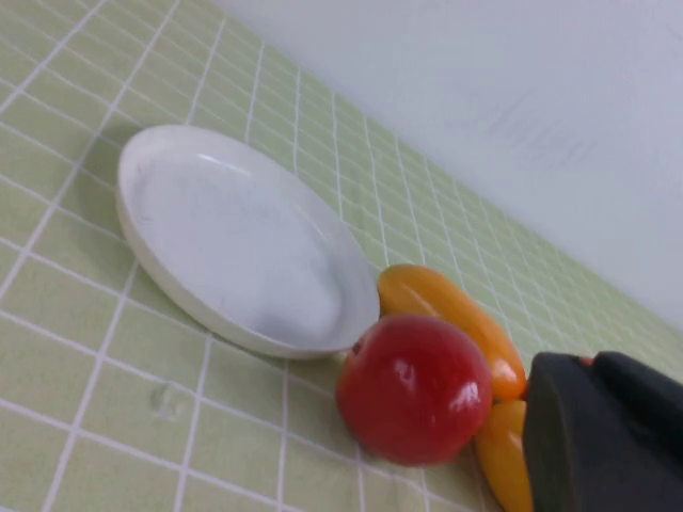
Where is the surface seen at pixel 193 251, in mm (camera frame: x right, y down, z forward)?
(-83, -8, 372)

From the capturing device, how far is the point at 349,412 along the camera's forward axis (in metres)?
0.335

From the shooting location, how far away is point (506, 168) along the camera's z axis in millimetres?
825

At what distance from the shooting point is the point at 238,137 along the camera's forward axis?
0.514m

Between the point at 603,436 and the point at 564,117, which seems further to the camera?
the point at 564,117

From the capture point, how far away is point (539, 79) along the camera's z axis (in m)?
0.752

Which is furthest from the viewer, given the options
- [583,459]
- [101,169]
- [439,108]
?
[439,108]

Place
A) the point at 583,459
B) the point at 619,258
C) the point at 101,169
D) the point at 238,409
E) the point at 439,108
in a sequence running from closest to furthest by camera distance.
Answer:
the point at 583,459 → the point at 238,409 → the point at 101,169 → the point at 439,108 → the point at 619,258

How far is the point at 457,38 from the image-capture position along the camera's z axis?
719 millimetres

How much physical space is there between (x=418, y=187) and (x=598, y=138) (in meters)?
0.260

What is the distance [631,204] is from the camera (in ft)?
2.827

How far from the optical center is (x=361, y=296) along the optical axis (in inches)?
17.06

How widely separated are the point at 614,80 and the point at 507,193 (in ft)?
0.593

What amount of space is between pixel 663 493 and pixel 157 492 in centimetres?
22.6

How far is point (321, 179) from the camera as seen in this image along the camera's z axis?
0.559m

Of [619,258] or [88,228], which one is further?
[619,258]

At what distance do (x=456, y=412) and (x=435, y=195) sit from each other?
17.29 inches

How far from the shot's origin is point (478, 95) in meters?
0.763

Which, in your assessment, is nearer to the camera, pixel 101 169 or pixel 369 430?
pixel 369 430

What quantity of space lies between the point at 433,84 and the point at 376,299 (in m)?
0.409

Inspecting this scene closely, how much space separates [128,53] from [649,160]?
2.115 feet

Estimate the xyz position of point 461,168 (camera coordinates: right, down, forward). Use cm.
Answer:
(15.8, -12.3, 82.0)

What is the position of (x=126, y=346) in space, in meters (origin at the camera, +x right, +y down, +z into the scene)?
(-0.096, 0.037, 0.296)
